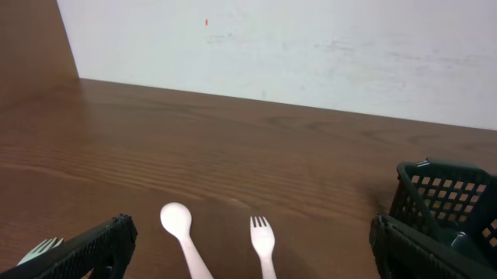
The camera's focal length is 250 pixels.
<question>Lateral offset, tool tip to the black basket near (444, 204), in inches?</question>
<answer>About 9.0 in right.</answer>
<question>how far till the fingertips are even with the spoon
(Unit: inches)</question>
<answer>6.2 in ahead.</answer>
<question>how far is the black basket in front of gripper along the direction its pointing
(Unit: inches)</question>
<answer>6.3 in forward.</answer>
